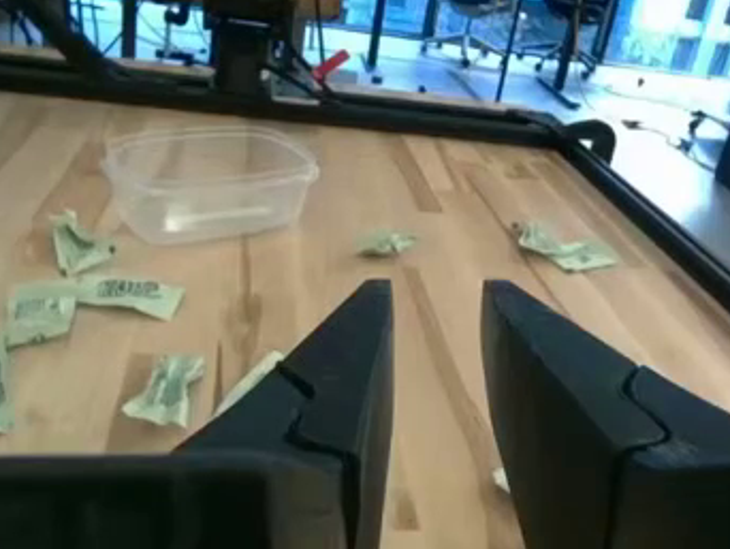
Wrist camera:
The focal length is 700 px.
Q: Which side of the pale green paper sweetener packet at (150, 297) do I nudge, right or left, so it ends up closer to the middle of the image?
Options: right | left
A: left
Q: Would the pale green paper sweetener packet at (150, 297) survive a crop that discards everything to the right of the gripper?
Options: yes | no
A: yes
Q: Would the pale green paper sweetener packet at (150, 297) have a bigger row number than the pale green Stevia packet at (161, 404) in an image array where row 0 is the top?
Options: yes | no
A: no
